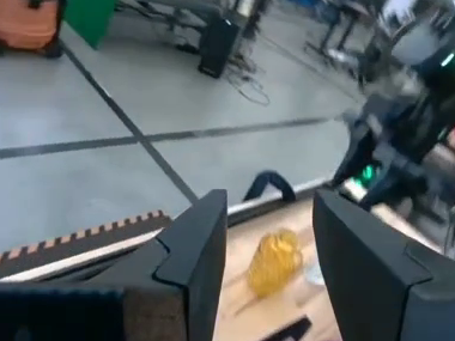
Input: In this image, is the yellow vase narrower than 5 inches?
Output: yep
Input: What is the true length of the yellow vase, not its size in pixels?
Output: 4.4 inches
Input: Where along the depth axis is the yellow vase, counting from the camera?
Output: 22.8 inches
